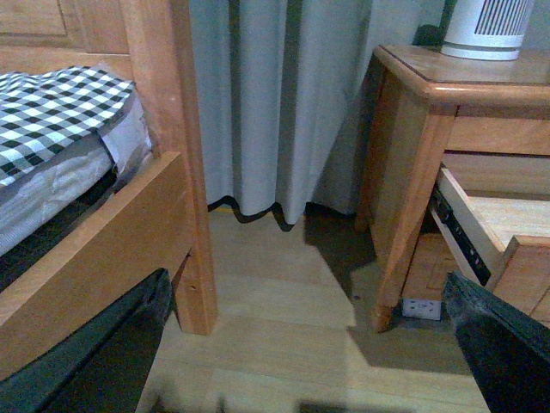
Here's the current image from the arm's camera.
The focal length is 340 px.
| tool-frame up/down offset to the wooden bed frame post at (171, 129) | Down 6.3 centimeters. |
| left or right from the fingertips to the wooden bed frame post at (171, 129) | Left. |
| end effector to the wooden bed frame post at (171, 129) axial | 36.7 centimeters. |
